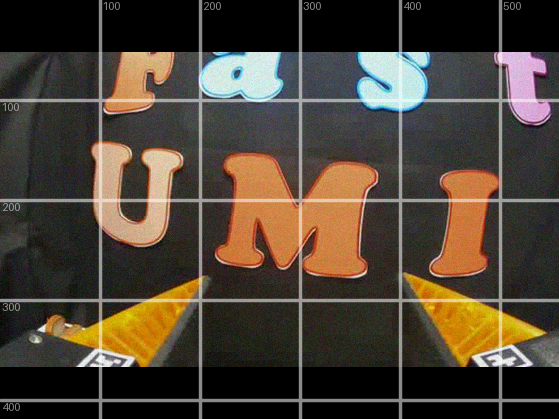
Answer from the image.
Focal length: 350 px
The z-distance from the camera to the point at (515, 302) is 74.2 centimeters.
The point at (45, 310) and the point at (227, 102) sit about 95.9 centimeters from each other.
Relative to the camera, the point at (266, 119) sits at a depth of 79.5 centimeters.
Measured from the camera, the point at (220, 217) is 82.0 centimeters away.
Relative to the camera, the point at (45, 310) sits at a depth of 90.2 centimeters.
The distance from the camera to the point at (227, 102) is 80.9 centimeters.
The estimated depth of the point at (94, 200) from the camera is 87.9 centimeters.
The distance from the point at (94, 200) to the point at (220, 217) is 38.2 centimeters.
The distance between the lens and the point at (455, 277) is 75.5 centimeters.
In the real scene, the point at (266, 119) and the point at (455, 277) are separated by 63.3 centimeters, point to point.
